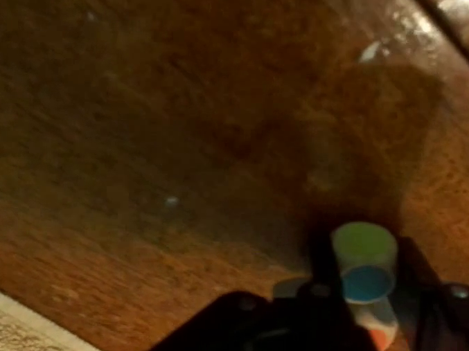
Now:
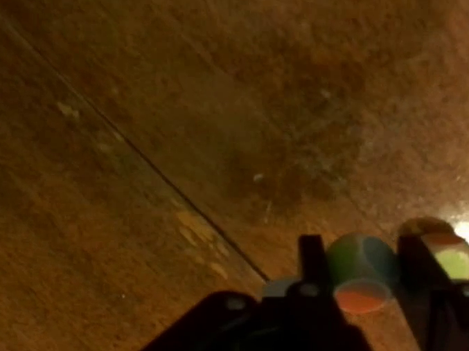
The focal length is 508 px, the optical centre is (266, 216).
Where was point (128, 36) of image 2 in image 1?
out of view
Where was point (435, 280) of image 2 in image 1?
on the gripper
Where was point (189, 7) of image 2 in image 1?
out of view
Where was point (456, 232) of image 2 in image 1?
out of view
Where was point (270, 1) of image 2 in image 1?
out of view
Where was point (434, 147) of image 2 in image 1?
out of view
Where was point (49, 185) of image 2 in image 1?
out of view
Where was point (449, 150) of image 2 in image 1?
out of view
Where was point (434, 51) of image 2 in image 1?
out of view
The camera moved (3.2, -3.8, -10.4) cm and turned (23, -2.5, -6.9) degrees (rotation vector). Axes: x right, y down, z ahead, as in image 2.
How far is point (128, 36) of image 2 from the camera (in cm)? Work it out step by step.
In image 1: out of view, so can't triangulate
Depth ≈ 20.5 cm
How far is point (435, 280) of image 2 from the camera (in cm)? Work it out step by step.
In image 1: it moves with the camera, so can't triangulate
Depth ≈ 13.8 cm
